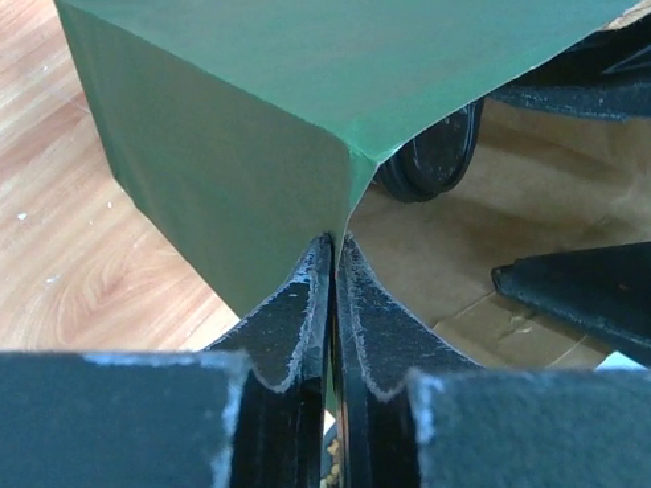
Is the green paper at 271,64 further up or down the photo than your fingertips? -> Up.
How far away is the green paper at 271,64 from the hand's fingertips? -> 5.6 centimetres.
